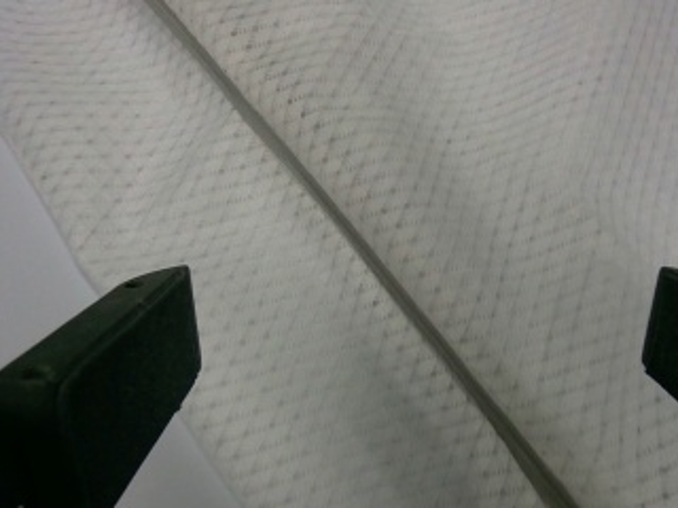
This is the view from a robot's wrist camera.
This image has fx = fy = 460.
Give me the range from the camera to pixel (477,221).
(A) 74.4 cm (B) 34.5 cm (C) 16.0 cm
C

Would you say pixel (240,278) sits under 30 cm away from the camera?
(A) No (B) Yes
B

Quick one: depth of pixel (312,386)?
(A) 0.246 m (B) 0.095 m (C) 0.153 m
C

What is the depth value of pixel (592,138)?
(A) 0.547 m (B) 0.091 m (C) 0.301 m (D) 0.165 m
D

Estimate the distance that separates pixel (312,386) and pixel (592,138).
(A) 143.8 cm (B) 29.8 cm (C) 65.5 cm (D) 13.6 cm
D

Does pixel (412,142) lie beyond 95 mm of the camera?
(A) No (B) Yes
B

